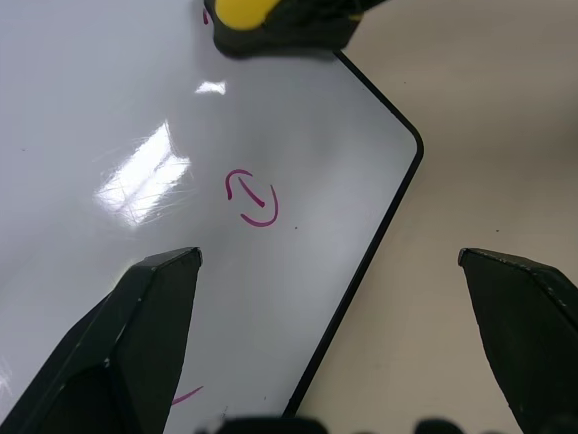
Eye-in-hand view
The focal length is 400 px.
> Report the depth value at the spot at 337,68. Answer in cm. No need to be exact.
around 21 centimetres
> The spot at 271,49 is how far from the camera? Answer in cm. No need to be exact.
around 19 centimetres
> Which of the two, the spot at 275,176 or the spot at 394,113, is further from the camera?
the spot at 394,113
